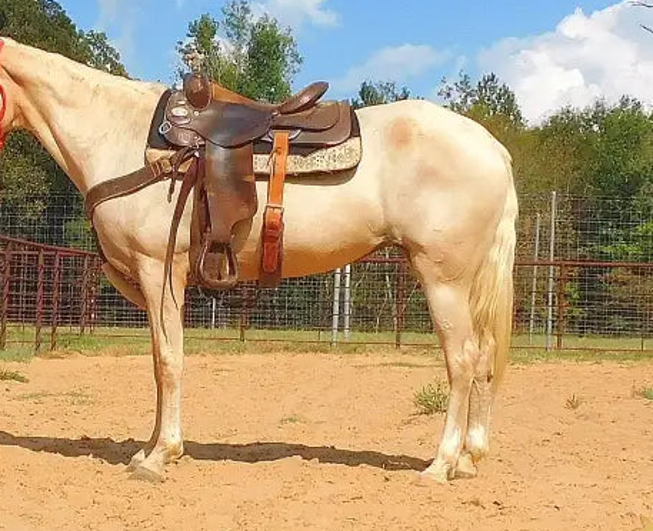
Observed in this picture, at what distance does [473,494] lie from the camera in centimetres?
487

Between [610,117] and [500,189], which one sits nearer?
[500,189]

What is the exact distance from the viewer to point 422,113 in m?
5.46

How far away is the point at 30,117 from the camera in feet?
18.8

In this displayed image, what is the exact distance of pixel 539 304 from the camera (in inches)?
779

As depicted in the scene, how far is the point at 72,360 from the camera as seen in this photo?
524 inches

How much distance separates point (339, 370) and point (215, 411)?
14.3 ft

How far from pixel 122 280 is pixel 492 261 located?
5.99ft

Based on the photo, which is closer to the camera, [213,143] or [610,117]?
[213,143]

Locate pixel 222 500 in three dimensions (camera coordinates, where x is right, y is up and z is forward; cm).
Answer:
(-43, -96, 460)

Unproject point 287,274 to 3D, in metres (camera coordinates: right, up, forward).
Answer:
(-0.19, -0.05, 5.61)

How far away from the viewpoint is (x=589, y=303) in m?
20.0

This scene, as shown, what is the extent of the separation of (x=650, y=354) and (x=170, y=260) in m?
12.4

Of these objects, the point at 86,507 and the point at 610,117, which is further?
the point at 610,117

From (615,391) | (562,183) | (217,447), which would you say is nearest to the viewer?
(217,447)

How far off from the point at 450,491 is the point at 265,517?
38.8 inches

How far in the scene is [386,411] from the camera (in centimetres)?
845

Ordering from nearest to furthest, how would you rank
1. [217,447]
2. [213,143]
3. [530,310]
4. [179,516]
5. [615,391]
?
[179,516] → [213,143] → [217,447] → [615,391] → [530,310]

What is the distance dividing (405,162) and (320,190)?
415 millimetres

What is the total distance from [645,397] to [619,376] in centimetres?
271

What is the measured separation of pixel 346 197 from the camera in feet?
17.5

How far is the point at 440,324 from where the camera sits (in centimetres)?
543

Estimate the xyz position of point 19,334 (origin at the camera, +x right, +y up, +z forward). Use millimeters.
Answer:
(-4771, -1076, 17263)
